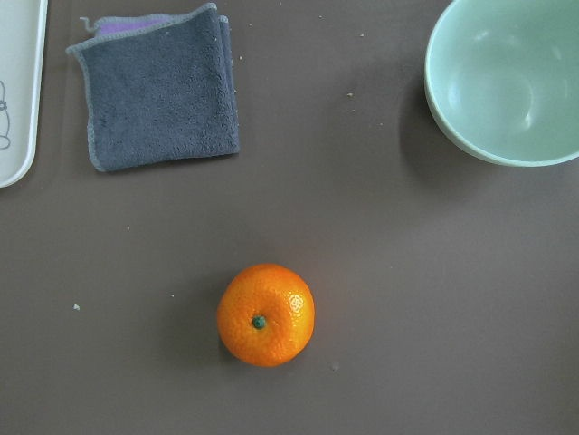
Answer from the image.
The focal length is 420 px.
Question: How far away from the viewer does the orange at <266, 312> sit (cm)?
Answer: 28.4

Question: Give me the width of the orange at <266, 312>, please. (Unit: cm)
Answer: 6.7

